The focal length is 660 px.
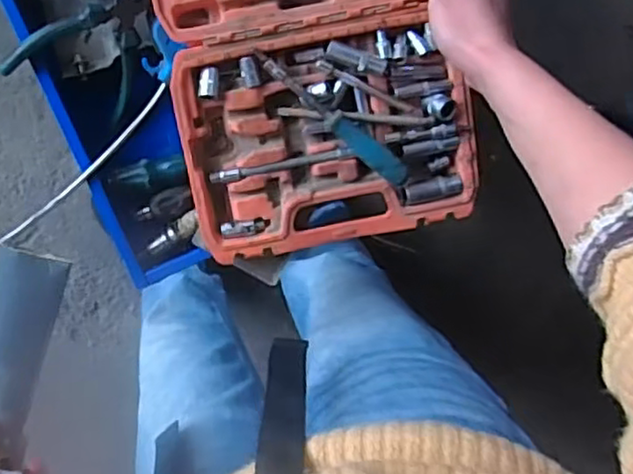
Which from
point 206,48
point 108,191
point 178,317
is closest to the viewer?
point 206,48

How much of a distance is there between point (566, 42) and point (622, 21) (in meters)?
0.096

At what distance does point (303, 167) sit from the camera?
23.10 inches

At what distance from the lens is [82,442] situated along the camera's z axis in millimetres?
1348

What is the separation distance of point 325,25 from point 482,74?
135mm

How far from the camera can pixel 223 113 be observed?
555mm

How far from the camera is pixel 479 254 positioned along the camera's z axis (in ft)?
3.935

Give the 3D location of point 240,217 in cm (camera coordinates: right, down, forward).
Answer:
(-6.8, -1.8, 57.8)

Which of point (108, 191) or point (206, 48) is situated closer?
point (206, 48)

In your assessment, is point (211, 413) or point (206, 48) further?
point (211, 413)

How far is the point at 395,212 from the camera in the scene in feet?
1.969

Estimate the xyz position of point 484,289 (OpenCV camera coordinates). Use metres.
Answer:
(0.283, 0.085, 1.212)

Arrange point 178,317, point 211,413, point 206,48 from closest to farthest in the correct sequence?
point 206,48
point 211,413
point 178,317

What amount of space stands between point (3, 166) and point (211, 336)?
0.664 meters

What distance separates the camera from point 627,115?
1.298m

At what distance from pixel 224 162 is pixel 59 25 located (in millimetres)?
188

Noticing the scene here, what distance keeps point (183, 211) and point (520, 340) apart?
29.21 inches

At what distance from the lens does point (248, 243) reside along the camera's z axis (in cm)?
58.5

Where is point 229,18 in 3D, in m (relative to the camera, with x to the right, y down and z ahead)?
(-0.071, -0.178, 0.519)

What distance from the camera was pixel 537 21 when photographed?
4.149 ft

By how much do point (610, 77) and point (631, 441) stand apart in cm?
109.8

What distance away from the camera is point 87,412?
1.344 metres
